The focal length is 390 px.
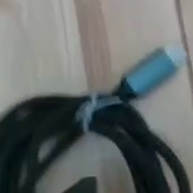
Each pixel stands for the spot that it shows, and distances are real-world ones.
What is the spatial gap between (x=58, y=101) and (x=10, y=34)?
0.041m

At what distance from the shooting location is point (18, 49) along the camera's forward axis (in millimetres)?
181

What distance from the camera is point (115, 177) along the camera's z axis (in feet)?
0.519

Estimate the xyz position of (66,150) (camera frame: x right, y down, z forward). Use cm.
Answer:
(-1.2, 2.3, 16.3)

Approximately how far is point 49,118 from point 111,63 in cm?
3.7

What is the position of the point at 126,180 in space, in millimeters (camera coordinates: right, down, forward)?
(12, 35, 157)

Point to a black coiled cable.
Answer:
[152, 188]

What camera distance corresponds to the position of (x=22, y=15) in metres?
0.182

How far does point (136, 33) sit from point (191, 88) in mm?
34

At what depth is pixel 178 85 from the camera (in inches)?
6.43

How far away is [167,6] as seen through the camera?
0.170 meters

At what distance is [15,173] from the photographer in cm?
16.2

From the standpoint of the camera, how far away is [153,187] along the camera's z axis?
0.146m

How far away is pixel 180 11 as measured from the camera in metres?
0.168
